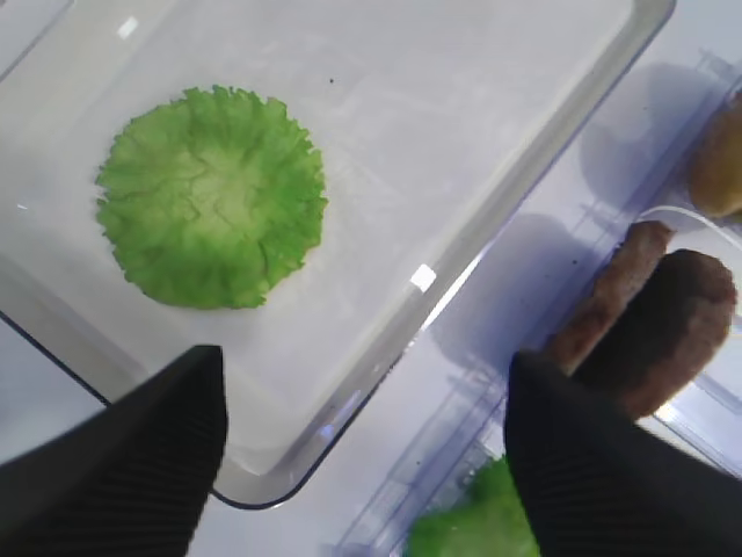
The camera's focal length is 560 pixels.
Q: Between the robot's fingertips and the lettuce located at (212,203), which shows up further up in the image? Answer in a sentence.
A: In the image, the lettuce located at (212,203) appears further up.
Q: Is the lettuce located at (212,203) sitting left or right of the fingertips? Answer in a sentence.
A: Relative to the end effector, the lettuce located at (212,203) falls on the left.
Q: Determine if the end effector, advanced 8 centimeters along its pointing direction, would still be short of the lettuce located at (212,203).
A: yes
